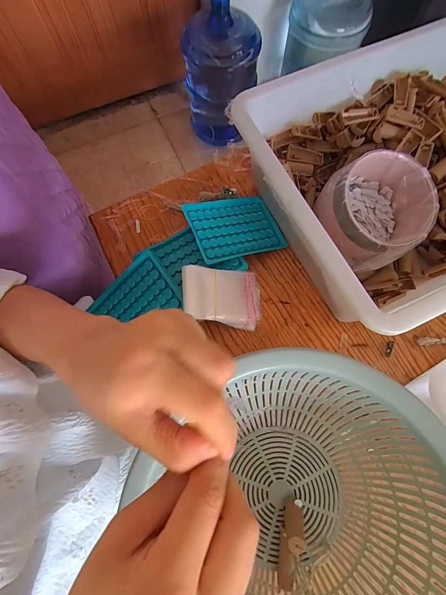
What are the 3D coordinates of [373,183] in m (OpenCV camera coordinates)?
(0.201, -0.152, 0.385)

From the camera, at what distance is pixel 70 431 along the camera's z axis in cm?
25.4

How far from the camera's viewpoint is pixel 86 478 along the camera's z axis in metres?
0.262

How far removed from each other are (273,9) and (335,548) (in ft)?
4.235

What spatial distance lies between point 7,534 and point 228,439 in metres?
0.178

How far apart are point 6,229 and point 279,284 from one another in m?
0.330

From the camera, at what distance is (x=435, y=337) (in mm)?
369

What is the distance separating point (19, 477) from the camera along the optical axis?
0.224m

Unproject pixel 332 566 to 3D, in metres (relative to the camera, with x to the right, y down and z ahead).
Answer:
(0.112, 0.276, 0.296)

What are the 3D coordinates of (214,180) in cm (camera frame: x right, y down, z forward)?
(-1.3, -18.4, 45.5)

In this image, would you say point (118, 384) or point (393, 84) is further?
point (393, 84)

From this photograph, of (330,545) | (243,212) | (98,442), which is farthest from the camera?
(243,212)

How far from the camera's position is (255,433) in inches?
13.43

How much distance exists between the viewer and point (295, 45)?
0.936 metres

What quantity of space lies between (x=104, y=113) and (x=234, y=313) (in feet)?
3.890

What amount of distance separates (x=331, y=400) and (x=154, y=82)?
1369 mm

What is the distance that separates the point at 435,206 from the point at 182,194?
0.333 metres

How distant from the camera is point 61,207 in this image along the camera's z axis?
0.393 m

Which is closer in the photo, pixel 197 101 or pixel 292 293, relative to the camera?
pixel 292 293

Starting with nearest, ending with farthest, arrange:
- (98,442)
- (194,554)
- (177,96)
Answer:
(194,554) → (98,442) → (177,96)

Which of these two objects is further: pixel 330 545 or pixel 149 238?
pixel 149 238

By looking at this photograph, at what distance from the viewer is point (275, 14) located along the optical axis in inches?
35.24

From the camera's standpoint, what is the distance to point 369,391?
26.1 cm
